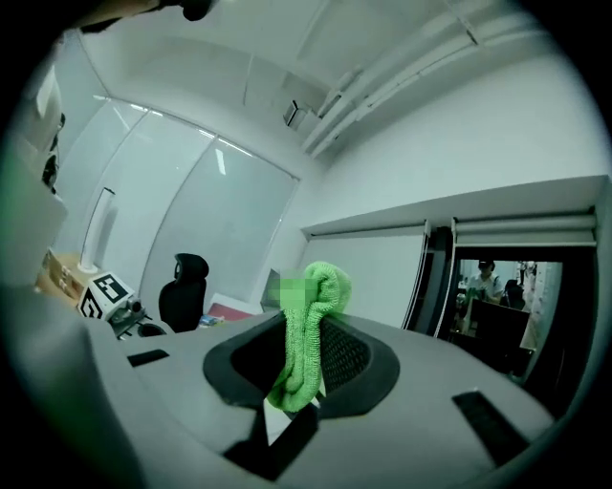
Is the spot at column 345, row 267 or is the spot at column 334, row 256 the farther one from the camera?
The spot at column 334, row 256.
Give me the range from the camera to the spot at column 250, row 117. No need to be exact.
About 144 cm.
Are the camera and the spot at column 408, row 298 separated by more than 100 cm? Return a boolean.
False
Estimate depth: the spot at column 343, row 110. No need to be exact.
About 109 cm.
Is the spot at column 342, row 141 located more distant from the camera compared to the spot at column 230, row 293? Return a boolean.
True
How far from the spot at column 408, row 298 is the spot at column 345, row 267? No need to be exact.
About 50 cm.
